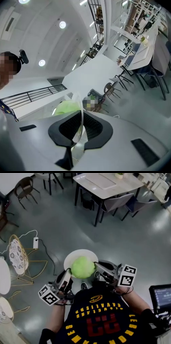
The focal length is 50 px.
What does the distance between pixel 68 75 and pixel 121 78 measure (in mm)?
3906

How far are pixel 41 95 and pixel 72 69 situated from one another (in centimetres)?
650.6

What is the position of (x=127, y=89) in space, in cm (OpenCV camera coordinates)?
(160.9, 15.1, 164.4)

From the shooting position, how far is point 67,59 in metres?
6.059

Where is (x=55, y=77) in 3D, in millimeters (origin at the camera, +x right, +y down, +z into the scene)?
(-3437, -1004, 5228)

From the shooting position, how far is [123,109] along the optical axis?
1.182m

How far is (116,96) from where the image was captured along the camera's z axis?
2.138 meters

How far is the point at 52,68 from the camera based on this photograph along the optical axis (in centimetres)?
521.7

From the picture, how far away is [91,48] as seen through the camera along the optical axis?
16.354ft

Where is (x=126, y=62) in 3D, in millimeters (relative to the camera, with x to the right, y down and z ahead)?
(1027, -566, 1036)

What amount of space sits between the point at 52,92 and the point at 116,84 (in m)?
4.503

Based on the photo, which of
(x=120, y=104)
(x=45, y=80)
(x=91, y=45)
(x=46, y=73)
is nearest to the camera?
(x=120, y=104)

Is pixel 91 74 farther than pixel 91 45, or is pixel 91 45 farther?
pixel 91 45

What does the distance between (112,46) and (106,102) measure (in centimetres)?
638.7

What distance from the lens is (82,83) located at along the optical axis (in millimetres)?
3973

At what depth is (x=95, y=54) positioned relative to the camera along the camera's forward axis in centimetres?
518.4

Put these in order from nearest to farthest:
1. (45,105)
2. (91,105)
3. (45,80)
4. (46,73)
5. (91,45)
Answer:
(91,105)
(45,105)
(45,80)
(46,73)
(91,45)

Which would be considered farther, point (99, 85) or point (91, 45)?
point (91, 45)

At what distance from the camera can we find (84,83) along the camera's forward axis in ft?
12.922

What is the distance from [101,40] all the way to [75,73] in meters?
4.664

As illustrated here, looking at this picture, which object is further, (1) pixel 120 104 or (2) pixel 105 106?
(2) pixel 105 106

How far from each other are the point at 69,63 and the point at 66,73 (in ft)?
5.491

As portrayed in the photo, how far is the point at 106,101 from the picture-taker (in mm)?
2669
